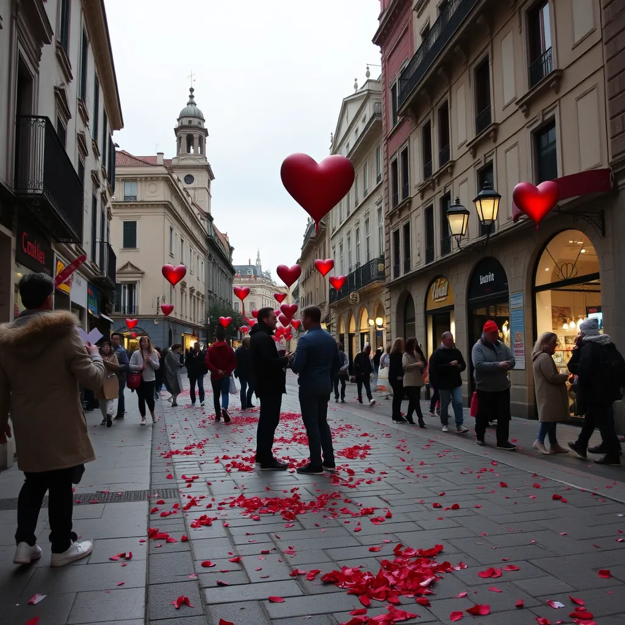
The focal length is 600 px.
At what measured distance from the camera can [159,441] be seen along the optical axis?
9.78 m

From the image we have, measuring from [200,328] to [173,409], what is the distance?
4717cm

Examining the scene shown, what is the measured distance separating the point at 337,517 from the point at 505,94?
1251cm

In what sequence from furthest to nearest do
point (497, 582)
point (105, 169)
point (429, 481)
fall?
point (105, 169) > point (429, 481) > point (497, 582)

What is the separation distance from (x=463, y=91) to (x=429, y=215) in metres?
4.21

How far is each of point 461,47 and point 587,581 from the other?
1582cm

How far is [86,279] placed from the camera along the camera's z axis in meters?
18.1

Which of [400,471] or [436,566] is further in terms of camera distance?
[400,471]

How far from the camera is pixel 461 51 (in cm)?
1664

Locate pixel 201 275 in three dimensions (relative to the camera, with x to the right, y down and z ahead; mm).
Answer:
(-12145, -4048, 66250)

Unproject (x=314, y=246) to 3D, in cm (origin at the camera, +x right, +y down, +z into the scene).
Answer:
(13, -580, 5344)

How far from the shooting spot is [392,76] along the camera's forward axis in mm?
24141

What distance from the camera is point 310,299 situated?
191 ft

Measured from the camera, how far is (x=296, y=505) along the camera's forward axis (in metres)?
5.52

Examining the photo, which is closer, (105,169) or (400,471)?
(400,471)

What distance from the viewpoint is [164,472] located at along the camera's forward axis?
23.5 feet

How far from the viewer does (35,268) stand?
10.6m

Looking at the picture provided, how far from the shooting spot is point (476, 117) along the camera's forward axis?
16.1 meters

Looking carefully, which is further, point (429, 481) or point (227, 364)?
point (227, 364)

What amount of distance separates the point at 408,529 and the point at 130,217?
4605 centimetres

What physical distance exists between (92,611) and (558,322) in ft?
37.4

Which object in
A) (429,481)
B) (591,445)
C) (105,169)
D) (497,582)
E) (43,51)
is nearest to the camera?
(497,582)

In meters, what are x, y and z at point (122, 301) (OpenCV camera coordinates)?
(-14.48, -0.86, 46.16)
